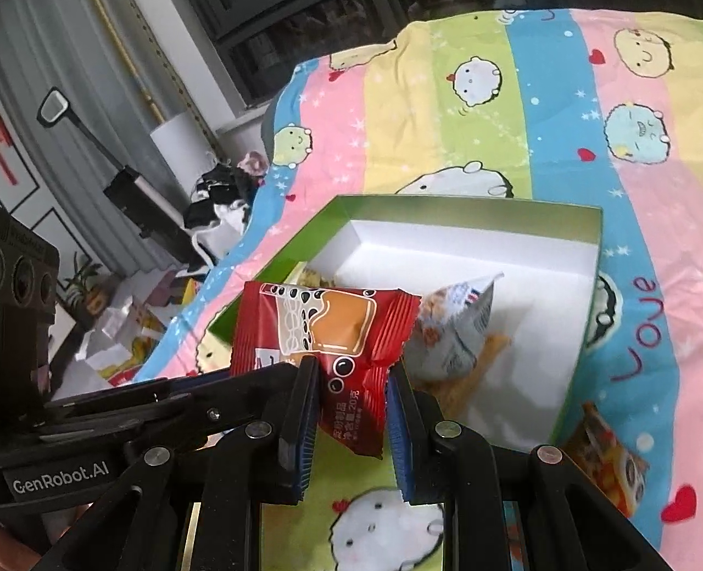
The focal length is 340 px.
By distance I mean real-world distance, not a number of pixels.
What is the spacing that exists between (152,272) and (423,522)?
6.748ft

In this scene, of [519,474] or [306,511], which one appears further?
[306,511]

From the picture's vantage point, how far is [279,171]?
0.552 meters

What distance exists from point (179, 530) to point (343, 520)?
0.172 m

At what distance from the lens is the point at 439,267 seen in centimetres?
31.9

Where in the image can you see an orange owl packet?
[612, 458]

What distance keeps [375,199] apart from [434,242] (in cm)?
7.3

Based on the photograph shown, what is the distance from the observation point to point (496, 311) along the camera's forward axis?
0.257 meters

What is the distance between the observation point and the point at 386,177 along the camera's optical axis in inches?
19.07

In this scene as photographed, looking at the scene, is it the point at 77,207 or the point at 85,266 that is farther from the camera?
the point at 85,266

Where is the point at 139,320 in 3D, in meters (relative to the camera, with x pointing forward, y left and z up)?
(0.829, 0.606, -0.104)

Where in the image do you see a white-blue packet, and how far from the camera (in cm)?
(452, 331), 17.3 cm

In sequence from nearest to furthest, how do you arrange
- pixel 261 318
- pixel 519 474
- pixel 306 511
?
1. pixel 519 474
2. pixel 261 318
3. pixel 306 511

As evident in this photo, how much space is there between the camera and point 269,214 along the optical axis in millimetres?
518

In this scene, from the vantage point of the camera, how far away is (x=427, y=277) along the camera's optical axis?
31.7cm

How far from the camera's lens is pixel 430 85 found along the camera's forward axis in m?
0.423

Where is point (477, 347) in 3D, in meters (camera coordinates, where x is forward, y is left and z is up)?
(0.183, -0.072, -0.036)

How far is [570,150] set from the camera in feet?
1.173

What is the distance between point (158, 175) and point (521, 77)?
1.431 metres

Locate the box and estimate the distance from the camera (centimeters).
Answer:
[463, 216], 28.0 centimeters
